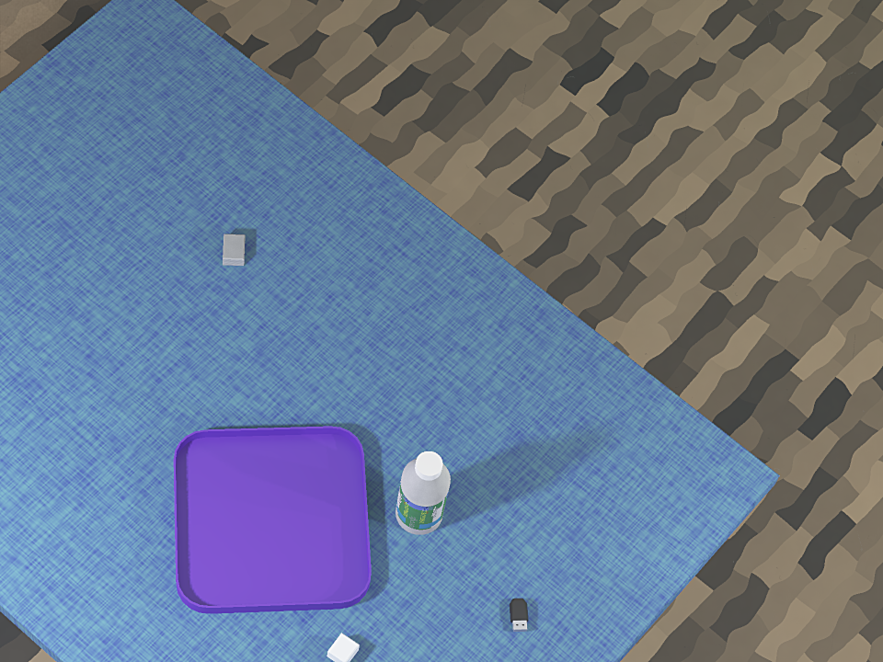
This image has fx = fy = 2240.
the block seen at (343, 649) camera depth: 2.51 meters.
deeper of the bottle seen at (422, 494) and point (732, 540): Point (732, 540).
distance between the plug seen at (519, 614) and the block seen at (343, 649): 0.21 meters.
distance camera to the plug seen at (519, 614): 2.56 meters.
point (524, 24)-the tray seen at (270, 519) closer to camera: The tray seen at (270, 519).
